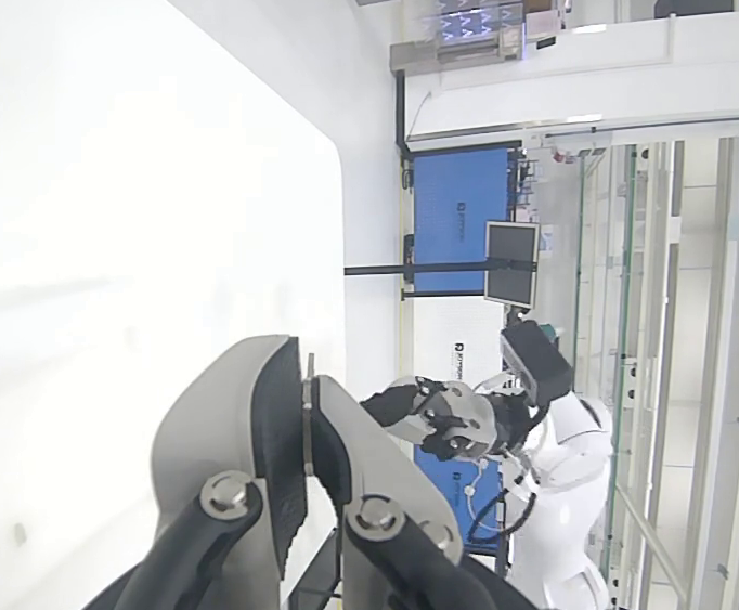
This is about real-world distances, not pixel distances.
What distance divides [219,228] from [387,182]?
4159 millimetres

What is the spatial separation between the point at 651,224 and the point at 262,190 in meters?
6.614

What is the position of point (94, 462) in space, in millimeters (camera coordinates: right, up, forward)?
(-161, -91, 280)

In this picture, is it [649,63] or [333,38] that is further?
[649,63]

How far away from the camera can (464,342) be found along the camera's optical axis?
4702 mm

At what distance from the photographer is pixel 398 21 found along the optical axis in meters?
4.612

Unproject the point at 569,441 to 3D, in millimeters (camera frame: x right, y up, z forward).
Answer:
(211, -144, 558)

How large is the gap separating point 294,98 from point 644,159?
16.806ft

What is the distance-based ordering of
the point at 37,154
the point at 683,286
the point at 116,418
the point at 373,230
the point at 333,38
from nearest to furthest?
the point at 37,154, the point at 116,418, the point at 333,38, the point at 373,230, the point at 683,286

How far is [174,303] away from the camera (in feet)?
1.262

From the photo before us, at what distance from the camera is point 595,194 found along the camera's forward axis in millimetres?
6556

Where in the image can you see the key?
(307, 418)

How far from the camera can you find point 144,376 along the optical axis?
0.343 m

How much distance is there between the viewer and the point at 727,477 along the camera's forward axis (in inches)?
208.84

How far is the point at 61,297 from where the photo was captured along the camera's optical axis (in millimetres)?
273

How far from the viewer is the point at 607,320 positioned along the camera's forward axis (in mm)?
6518

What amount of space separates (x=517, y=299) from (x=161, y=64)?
247.3 cm

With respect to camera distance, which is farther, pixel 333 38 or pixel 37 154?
pixel 333 38
